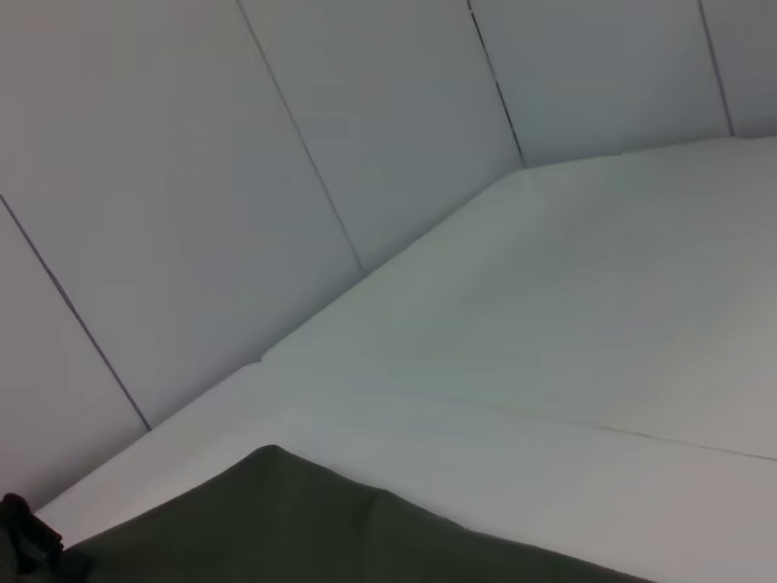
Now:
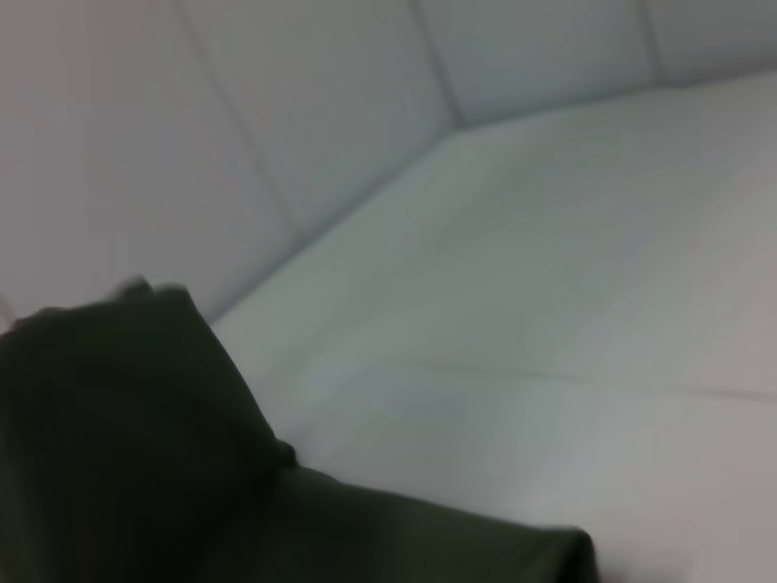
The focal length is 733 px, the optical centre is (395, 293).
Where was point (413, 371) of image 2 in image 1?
[467, 411]
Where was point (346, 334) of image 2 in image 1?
[401, 368]
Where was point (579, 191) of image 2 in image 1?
[643, 239]
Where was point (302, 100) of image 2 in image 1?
[369, 133]
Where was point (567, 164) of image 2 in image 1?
[631, 210]
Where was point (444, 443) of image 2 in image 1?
[498, 489]
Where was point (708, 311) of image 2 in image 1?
out of view
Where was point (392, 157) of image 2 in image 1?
[452, 192]
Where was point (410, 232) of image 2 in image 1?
[468, 269]
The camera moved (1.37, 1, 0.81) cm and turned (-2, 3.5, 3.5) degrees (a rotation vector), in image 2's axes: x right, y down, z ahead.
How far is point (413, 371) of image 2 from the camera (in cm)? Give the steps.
Same point in image 1: (467, 411)
Lens distortion: small
Corrected for the turn = (467, 411) rotated by (2, -3.5, -3.5) degrees = (428, 381)
Parallax in x = 428 - 413 = 15 px
Pixels from centre = 428 - 395 = 33 px
Depth = (focal length * move right - pixels from centre * move ahead) / parallax = (733 * 1.37 - 33 * 0.81) / 15 = (1004.21 - 26.73) / 15 = 977.48 / 15 = 65.2 cm
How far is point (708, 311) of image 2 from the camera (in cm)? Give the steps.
Same point in image 1: out of view, so can't triangulate
Depth: about 52.7 cm
